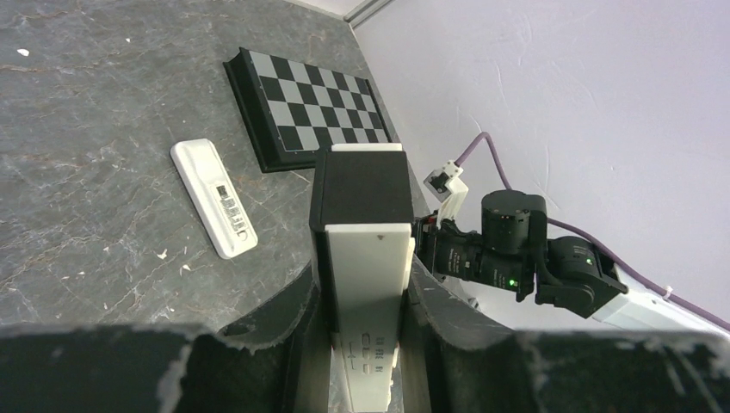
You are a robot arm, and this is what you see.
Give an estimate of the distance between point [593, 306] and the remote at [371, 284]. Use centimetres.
40.0 cm
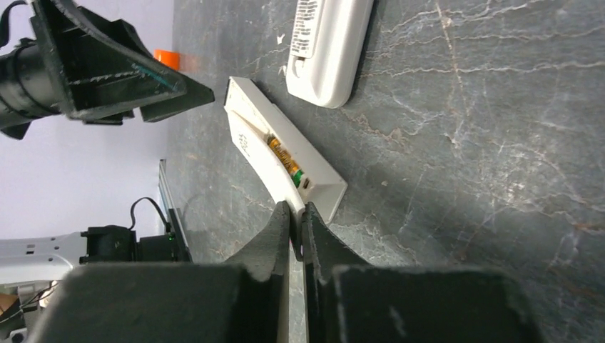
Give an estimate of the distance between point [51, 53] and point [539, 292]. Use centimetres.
30.4 cm
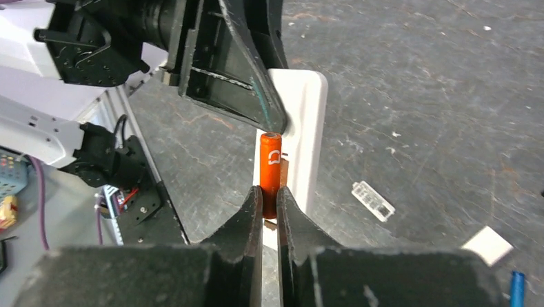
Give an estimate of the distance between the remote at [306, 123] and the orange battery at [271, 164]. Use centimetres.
6.4 cm
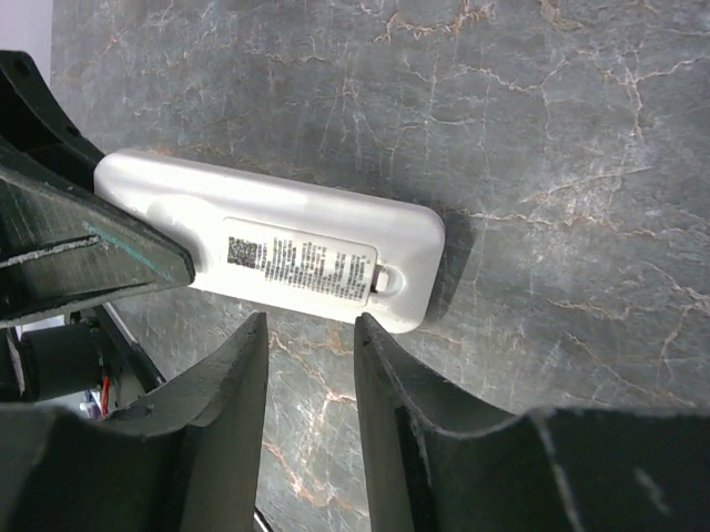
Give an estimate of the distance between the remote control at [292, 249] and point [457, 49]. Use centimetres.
9.1 cm
